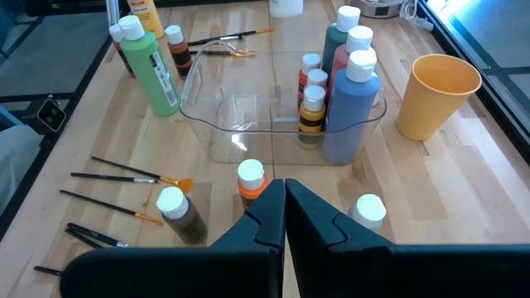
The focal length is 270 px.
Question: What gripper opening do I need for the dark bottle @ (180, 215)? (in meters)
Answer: 0.031 meters.

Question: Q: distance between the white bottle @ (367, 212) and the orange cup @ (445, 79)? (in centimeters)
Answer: 26.0 centimeters.

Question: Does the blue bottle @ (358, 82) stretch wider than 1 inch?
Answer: Yes.

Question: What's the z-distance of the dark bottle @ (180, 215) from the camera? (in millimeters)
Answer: 267 millimeters.

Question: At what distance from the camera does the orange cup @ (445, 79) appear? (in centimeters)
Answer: 37.4 centimeters.

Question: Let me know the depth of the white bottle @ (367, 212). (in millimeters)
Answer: 244 millimeters.

